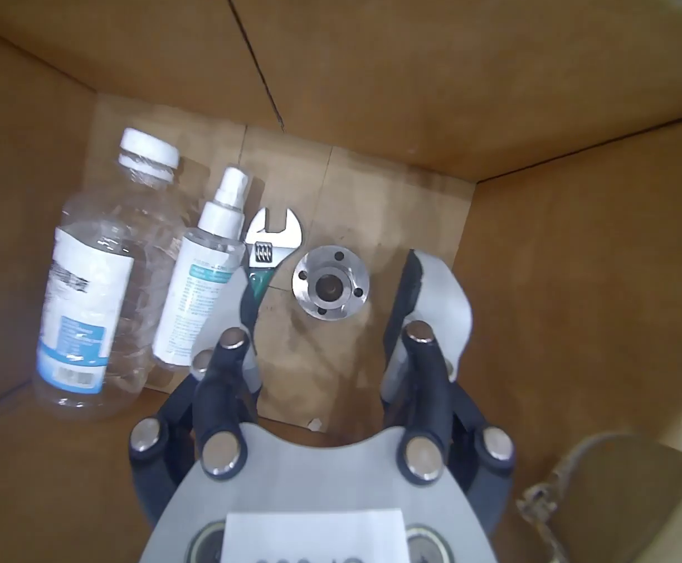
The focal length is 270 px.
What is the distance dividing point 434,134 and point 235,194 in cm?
11.7

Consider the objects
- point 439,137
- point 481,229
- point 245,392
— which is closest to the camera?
point 245,392

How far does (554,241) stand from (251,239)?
0.554 feet

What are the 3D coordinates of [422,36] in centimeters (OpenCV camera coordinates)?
(2.3, -7.0, 7.1)

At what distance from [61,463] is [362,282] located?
8.22 inches

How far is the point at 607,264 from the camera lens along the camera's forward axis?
0.09m

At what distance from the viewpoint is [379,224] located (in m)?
0.19

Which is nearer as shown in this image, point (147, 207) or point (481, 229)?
point (147, 207)

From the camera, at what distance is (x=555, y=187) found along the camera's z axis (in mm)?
117

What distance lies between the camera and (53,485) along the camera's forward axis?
0.12 m

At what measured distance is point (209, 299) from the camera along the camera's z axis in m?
0.16

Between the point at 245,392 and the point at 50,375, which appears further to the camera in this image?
the point at 50,375

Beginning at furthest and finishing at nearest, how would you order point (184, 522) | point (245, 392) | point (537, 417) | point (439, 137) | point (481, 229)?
point (481, 229) → point (439, 137) → point (537, 417) → point (245, 392) → point (184, 522)

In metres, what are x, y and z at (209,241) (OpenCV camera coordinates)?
(-0.078, -0.024, 0.154)

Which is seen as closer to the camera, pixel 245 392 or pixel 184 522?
pixel 184 522

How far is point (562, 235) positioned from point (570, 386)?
5.9 cm

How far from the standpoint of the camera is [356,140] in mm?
161

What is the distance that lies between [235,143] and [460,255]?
0.582 feet

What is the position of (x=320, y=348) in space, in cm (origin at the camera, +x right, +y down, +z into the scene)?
(-1.7, 5.1, 20.8)

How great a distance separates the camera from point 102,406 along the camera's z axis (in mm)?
157

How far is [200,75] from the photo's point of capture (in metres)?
0.12

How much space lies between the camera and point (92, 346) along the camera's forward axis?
13.7cm

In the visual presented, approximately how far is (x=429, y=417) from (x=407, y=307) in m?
0.04
